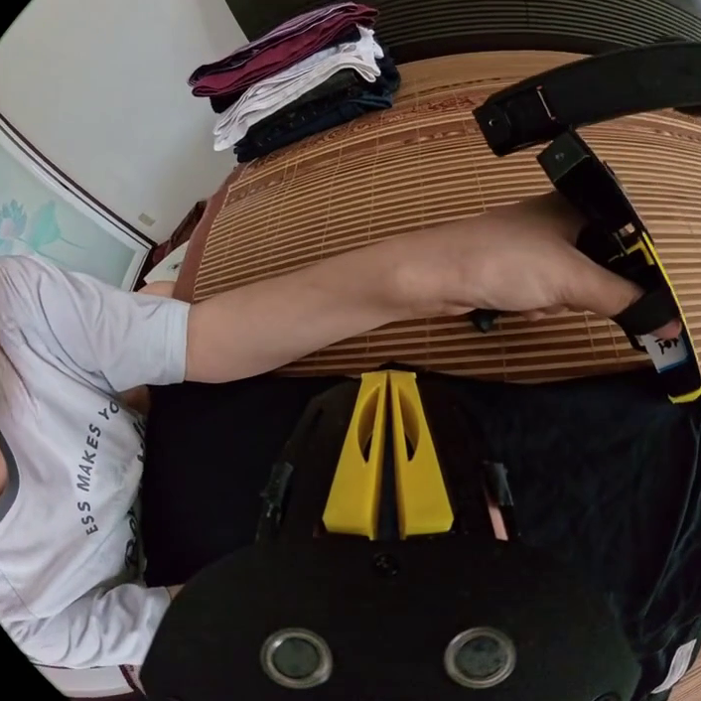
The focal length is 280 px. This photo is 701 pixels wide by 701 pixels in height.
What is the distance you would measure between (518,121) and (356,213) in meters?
0.387

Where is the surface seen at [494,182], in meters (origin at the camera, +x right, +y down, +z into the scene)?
(0.241, -0.292, 0.386)

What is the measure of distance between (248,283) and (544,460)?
1.920ft

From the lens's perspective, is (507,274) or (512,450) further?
(512,450)

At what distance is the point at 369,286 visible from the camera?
25.5cm

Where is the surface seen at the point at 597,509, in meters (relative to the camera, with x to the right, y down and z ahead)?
(0.270, 0.188, 0.205)

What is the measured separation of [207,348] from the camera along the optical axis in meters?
0.427

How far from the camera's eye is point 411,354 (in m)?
0.383

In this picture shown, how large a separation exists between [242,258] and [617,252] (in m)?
0.650

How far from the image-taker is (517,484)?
0.259m

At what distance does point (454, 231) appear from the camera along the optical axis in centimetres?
20.7

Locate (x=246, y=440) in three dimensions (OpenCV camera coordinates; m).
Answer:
(-0.172, 0.145, 0.434)

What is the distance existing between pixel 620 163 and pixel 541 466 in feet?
1.842

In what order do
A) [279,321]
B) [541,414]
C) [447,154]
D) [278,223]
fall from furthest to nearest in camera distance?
[278,223]
[447,154]
[279,321]
[541,414]

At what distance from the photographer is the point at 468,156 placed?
0.423 meters

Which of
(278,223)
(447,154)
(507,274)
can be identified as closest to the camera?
(507,274)

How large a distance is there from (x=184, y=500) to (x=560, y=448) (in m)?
0.619

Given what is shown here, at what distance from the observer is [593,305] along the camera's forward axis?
0.556 ft

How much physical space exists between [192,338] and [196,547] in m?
0.378

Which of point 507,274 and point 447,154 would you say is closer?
point 507,274

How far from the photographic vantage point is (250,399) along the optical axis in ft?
1.517

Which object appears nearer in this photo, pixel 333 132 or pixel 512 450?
pixel 512 450

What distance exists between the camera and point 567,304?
0.609ft
